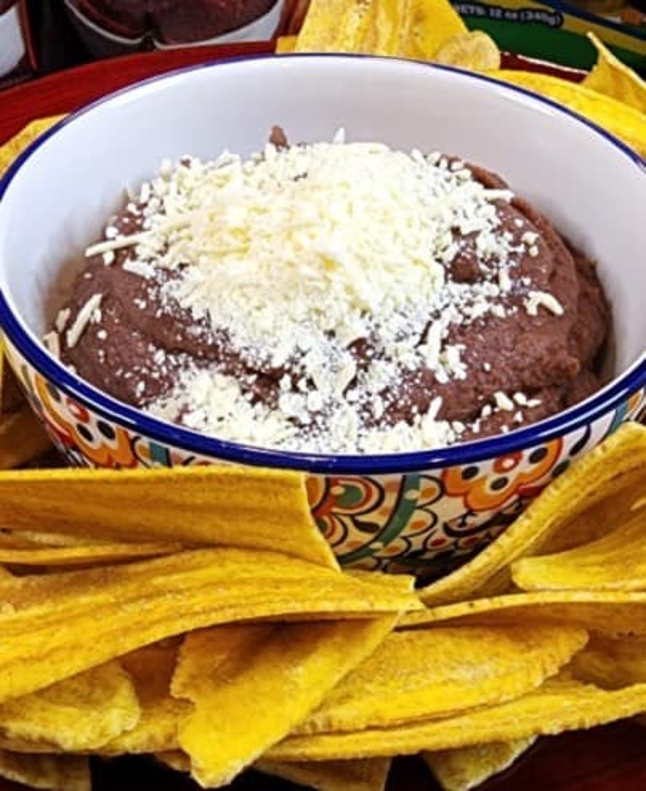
Can you estimate how long the shredded white cheese near (321, 284) is in centimeters? Reply in plain English.
It's about 10.4 cm long.
